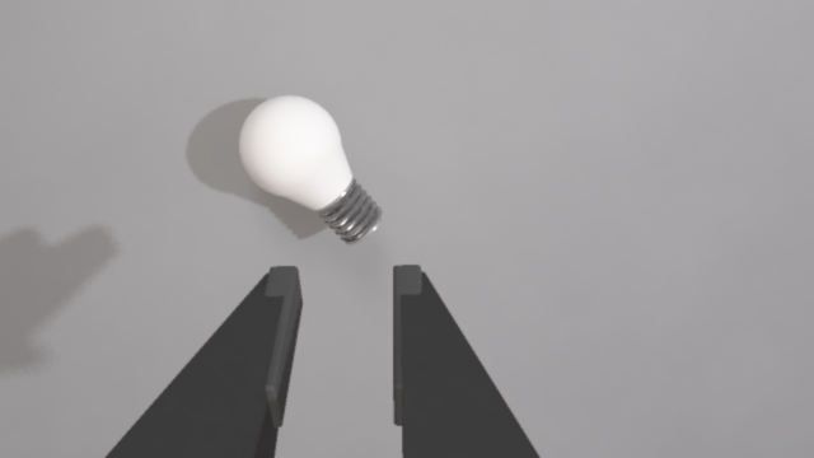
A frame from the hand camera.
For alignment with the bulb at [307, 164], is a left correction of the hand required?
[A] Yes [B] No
A
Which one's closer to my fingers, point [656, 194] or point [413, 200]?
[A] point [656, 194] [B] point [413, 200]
B
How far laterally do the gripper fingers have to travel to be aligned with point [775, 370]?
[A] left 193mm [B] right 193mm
B
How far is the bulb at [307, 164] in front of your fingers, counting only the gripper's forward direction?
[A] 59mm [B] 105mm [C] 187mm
A
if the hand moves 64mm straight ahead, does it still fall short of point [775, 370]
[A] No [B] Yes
B
